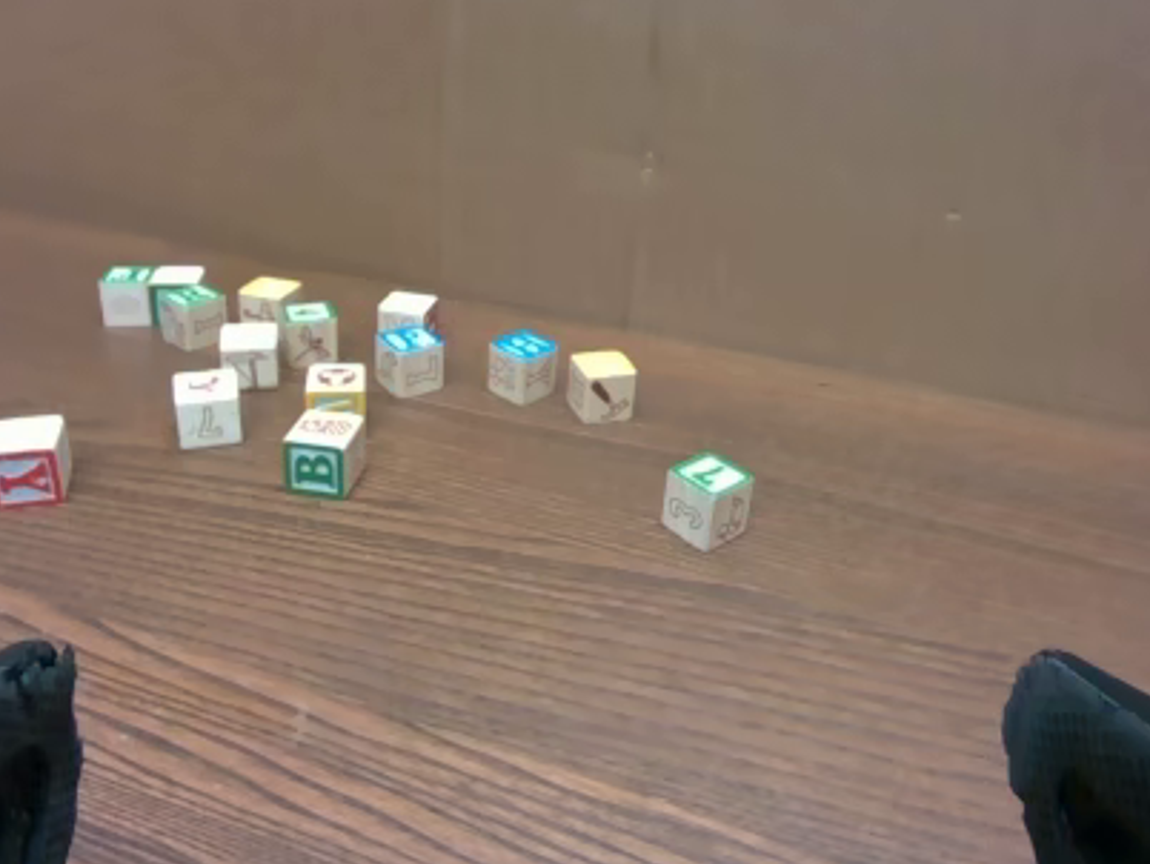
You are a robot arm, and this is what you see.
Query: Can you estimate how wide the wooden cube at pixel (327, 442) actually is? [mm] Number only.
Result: 37
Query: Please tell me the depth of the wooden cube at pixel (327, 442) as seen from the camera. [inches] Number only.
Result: 17.1
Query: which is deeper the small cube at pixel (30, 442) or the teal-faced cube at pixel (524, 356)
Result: teal-faced cube
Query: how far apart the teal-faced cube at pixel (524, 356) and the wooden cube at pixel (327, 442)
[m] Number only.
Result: 0.137
